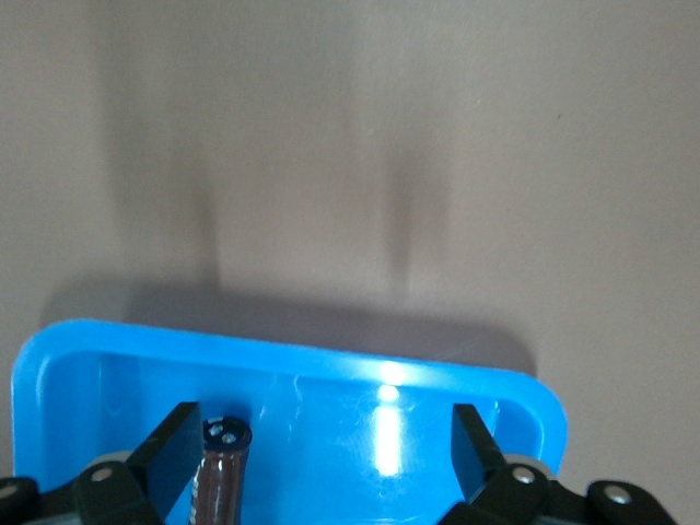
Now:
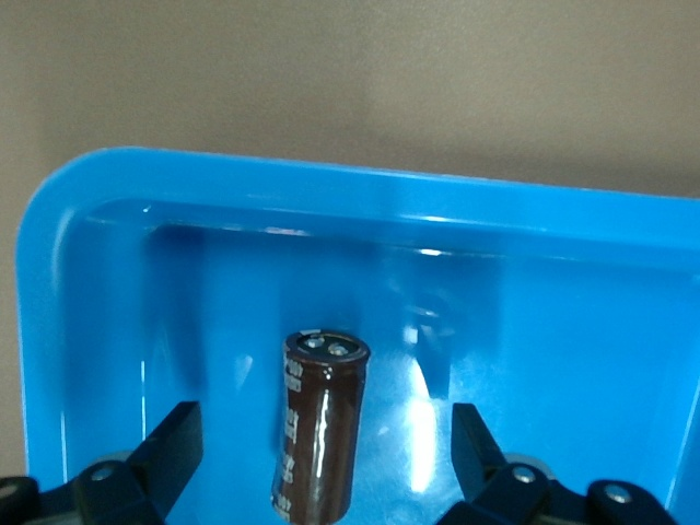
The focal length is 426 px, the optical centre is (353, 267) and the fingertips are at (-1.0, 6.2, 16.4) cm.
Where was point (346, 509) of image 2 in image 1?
out of view
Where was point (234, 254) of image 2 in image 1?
[162, 368]
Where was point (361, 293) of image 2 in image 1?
[251, 392]
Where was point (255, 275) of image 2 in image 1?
[177, 380]
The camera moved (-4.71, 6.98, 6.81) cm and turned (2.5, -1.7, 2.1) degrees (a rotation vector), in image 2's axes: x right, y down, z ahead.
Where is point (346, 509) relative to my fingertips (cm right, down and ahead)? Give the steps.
In image 1: out of view, so can't triangulate
Depth: about 15.0 cm
Right of the camera = (x - centre x) * depth / focal length = (346 - 353) * 15.0 / 426 = -0.2 cm
Down from the camera = (y - centre y) * depth / focal length = (509 - 267) * 15.0 / 426 = 8.5 cm
From the fingertips = (right, down, depth) - fingertips = (-0.2, 8.5, 15.0) - (-1.0, 6.2, 16.4) = (0.8, 2.3, -1.4) cm
Between the fingers? no
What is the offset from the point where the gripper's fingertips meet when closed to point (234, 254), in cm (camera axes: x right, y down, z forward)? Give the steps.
In image 1: (162, 368)
Lens distortion: small
Without the rotation = (162, 368) rotated by (-2.5, 1.7, -2.1) degrees = (179, 393)
Shift in y = 393 - 254 = 139 px
Pixels from centre = 393 - 267 = 126 px
Depth = (focal length * move down - pixels from centre * move ahead) / shift = (426 * 6.98 - 126 * 6.81) / 139 = (2973.48 - 858.06) / 139 = 2115.42 / 139 = 15.2 cm
Right of the camera = (x - centre x) * depth / focal length = (234 - 353) * 15.2 / 426 = -4.2 cm
Down from the camera = (y - centre y) * depth / focal length = (254 - 267) * 15.2 / 426 = -0.5 cm
From the fingertips = (right, down, depth) - fingertips = (-4.2, -0.5, 15.2) - (-1.0, 6.2, 16.4) = (-3.2, -6.7, -1.2) cm
Between the fingers? no
